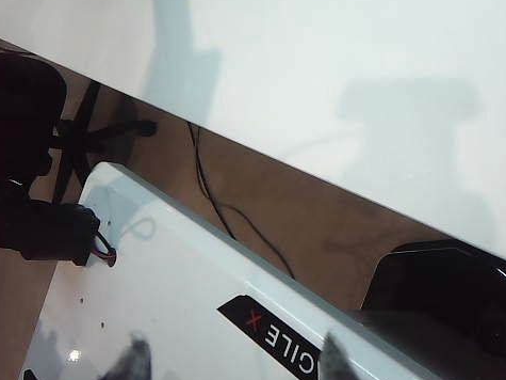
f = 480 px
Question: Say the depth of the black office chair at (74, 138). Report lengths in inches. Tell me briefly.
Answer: Close to 80.8 inches.

